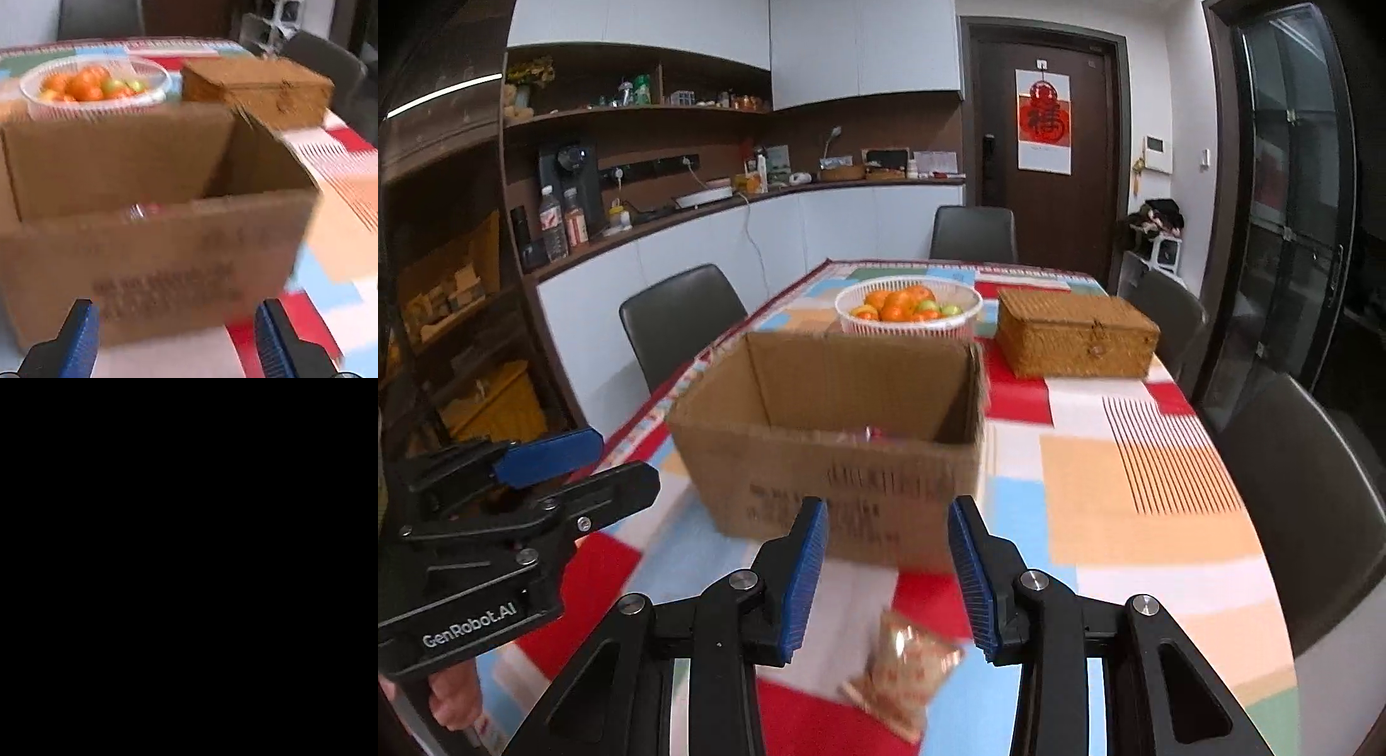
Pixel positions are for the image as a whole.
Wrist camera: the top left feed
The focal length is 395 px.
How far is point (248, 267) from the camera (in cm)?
29.1
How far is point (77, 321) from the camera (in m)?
0.108
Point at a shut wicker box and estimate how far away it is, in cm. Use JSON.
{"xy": [255, 90], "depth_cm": 60.9}
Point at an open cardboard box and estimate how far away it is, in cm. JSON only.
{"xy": [143, 247], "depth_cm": 24.8}
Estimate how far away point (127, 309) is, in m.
0.286
